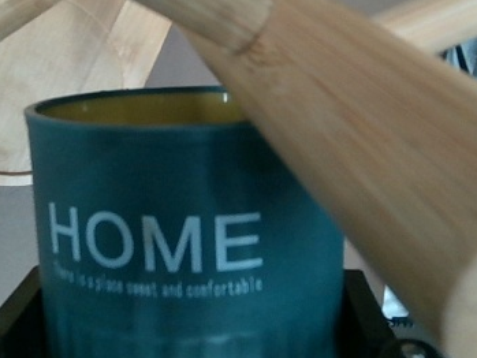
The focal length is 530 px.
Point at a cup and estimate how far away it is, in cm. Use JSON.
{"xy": [160, 182], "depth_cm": 9.6}
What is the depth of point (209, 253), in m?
0.098
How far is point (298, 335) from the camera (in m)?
0.111
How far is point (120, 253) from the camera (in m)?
0.100
